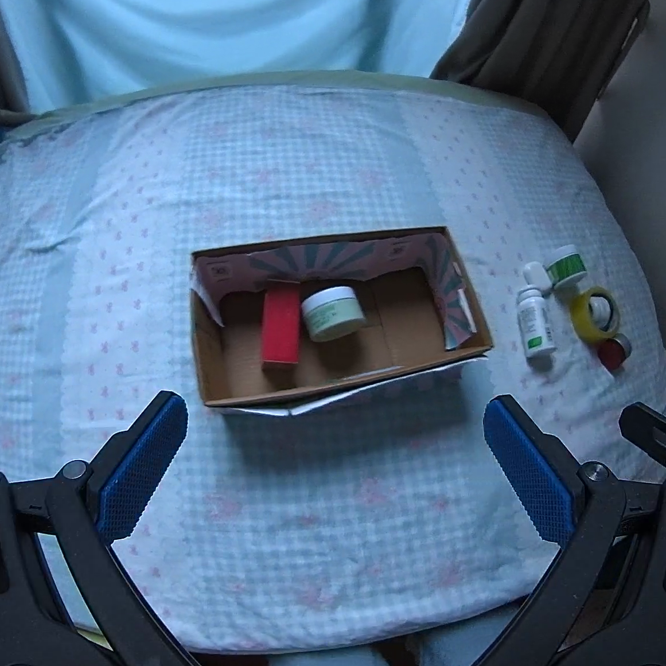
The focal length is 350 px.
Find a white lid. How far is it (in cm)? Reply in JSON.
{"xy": [338, 292], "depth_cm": 40.0}
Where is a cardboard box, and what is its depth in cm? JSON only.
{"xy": [408, 277], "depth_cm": 48.7}
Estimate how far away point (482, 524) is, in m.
0.352
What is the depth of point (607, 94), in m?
0.665
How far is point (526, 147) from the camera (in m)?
0.658
